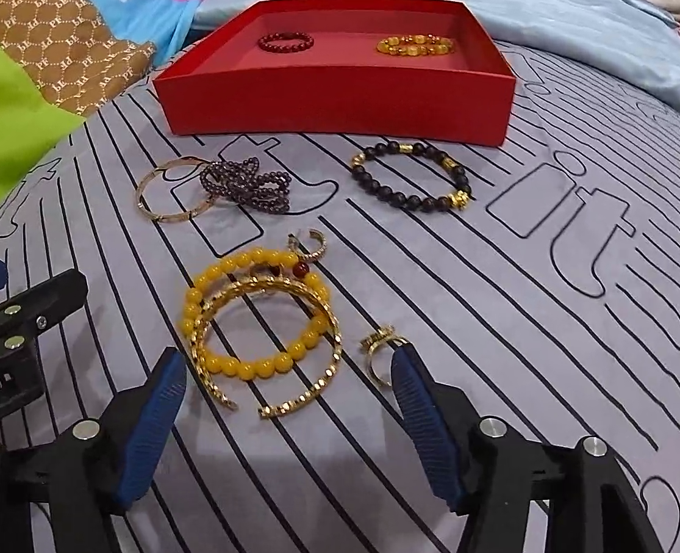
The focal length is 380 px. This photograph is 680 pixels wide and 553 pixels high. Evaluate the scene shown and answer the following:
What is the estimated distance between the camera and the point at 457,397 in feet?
0.303

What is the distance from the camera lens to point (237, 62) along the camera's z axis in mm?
332

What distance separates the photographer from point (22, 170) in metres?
0.276

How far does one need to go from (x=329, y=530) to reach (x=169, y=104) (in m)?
0.268

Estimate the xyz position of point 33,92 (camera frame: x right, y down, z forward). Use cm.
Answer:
(-33.9, -20.8, 28.4)

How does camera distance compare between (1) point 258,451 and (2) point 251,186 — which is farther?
(2) point 251,186

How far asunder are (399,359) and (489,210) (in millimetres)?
115

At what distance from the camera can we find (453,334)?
0.499 ft

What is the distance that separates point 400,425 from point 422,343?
3.5 centimetres

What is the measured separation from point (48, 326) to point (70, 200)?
0.498ft

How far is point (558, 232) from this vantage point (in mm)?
181

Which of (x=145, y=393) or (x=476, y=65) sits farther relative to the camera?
(x=476, y=65)

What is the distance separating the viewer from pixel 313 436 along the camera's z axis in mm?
130

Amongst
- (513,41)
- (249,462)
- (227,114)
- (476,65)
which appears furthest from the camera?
(513,41)

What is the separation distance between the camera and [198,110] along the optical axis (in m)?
0.232

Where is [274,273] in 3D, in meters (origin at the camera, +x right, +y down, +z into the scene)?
(-0.031, -0.002, 0.174)

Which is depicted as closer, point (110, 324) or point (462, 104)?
point (110, 324)

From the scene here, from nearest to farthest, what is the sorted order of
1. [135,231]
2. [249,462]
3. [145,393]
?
[145,393] < [249,462] < [135,231]

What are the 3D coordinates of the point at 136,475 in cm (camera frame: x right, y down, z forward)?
(-4.4, 4.6, 6.7)

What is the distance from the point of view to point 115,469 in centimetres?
6.2

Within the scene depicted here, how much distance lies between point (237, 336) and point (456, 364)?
9.2 cm

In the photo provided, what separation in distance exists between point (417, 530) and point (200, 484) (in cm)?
7.9

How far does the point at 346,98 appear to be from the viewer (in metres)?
0.213
